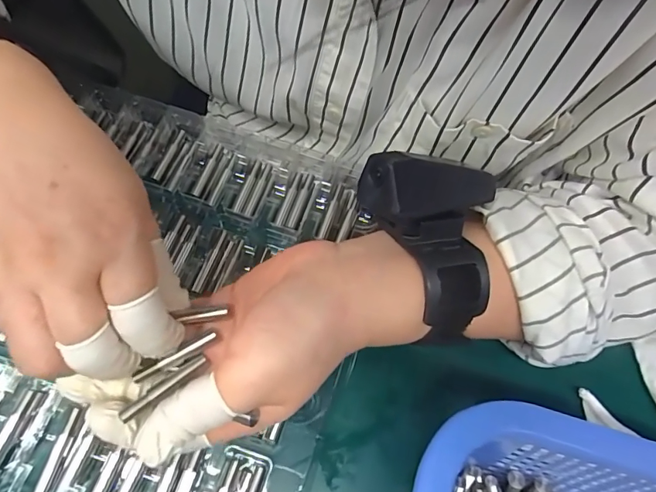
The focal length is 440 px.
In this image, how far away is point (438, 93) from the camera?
0.841 feet

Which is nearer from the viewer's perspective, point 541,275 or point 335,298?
point 335,298

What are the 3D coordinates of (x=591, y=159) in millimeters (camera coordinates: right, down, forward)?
(151, -49, 255)

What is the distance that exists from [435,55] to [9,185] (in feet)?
0.695

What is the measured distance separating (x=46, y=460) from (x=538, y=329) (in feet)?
0.842

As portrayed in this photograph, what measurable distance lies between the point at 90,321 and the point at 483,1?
0.222m

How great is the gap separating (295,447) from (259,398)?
8.7cm

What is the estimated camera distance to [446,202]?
0.216m

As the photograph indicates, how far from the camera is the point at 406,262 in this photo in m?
0.206

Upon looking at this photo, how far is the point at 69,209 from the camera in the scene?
17.1 centimetres

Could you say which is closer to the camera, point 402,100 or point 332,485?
point 332,485

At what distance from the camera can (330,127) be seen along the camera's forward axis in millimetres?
339

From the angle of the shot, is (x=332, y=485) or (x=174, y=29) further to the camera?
(x=174, y=29)

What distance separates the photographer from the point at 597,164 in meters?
0.250

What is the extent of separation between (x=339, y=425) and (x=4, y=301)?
0.575ft

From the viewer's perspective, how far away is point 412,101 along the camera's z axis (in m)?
0.267

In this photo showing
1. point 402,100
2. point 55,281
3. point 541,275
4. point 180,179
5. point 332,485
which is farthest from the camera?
point 180,179

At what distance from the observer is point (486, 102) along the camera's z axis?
24.6 cm

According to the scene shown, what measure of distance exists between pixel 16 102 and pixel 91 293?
91 millimetres

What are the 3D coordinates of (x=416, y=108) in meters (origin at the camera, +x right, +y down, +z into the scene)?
(0.053, -0.082, 0.265)

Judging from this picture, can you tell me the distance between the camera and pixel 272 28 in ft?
0.897

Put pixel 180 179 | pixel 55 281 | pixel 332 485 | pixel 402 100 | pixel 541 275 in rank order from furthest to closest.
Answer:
pixel 180 179 → pixel 402 100 → pixel 332 485 → pixel 541 275 → pixel 55 281

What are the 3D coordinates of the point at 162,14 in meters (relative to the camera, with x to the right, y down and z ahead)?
(-0.113, -0.158, 0.303)
